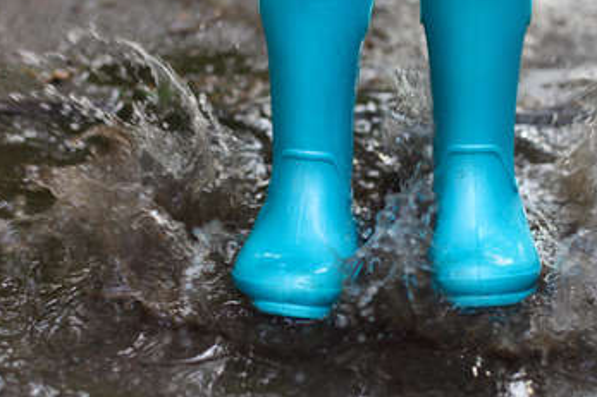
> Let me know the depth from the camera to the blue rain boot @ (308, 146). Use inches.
42.0 in.
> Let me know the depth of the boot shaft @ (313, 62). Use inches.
41.2 in.
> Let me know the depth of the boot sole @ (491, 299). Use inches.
41.0 in.
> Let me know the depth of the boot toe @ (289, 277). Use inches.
40.7 in.
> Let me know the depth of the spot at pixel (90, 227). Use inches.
43.0 in.
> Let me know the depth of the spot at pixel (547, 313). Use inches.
40.7 in.
